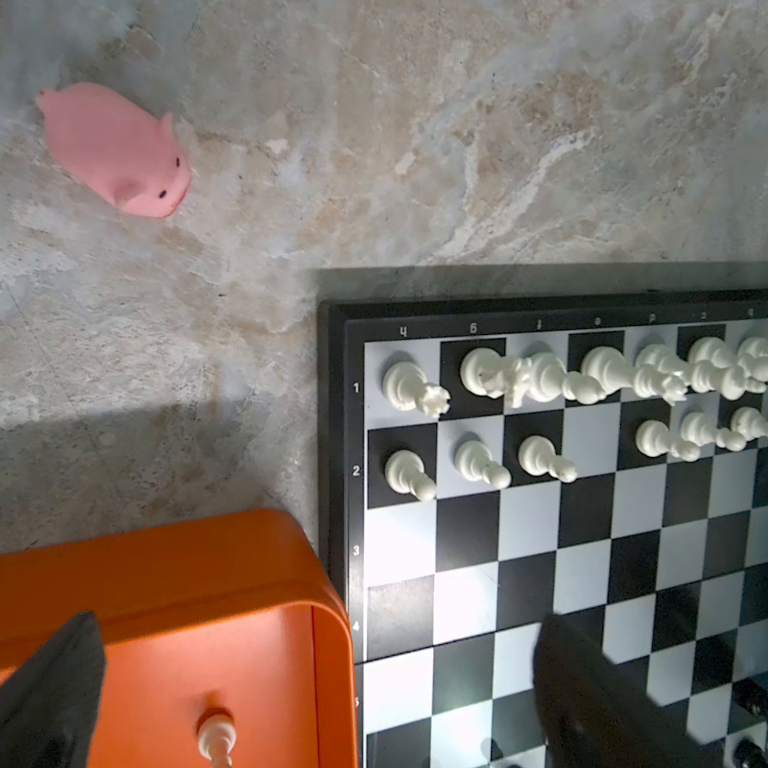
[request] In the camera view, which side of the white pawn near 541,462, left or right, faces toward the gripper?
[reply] Left.
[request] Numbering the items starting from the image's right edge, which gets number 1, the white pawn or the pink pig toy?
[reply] The white pawn.
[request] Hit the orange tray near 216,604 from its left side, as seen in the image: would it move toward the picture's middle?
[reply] Yes.
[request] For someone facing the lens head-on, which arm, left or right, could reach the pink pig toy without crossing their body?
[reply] Right.
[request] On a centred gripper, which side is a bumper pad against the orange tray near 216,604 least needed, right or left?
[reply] Right.
